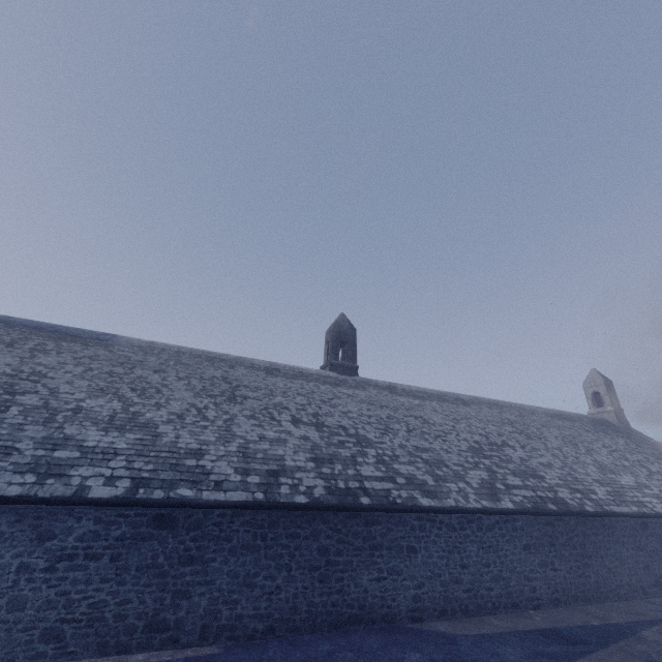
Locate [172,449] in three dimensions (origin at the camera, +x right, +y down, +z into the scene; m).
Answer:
(-4.58, 3.42, 9.55)

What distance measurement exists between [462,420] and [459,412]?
1.08 meters

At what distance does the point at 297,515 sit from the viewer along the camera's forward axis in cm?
911

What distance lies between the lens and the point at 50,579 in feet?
22.5

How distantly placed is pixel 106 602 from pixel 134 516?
161cm

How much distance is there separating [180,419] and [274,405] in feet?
12.3

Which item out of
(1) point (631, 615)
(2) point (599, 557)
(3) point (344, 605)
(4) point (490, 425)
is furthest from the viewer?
(4) point (490, 425)

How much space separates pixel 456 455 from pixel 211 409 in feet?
33.5

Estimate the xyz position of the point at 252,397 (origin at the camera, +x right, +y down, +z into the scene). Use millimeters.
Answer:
(-3213, 2745, 13617)

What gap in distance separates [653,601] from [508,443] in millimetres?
6905

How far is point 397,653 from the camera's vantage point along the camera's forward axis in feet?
24.6

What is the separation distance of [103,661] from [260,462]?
4938mm

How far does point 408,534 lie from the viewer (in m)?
10.1

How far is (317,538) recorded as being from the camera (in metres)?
9.07

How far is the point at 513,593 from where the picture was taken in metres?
10.6

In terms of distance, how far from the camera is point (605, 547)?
42.0ft

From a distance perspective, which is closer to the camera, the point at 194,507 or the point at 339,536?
the point at 194,507

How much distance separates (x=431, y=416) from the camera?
1733 centimetres

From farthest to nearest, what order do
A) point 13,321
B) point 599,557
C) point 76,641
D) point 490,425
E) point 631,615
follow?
point 490,425 > point 13,321 > point 599,557 > point 631,615 > point 76,641

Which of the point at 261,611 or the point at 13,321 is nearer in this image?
the point at 261,611

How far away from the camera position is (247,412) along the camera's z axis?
12.4 m

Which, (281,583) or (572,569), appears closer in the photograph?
(281,583)

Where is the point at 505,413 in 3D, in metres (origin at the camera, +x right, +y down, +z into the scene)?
(10.98, 5.18, 20.84)
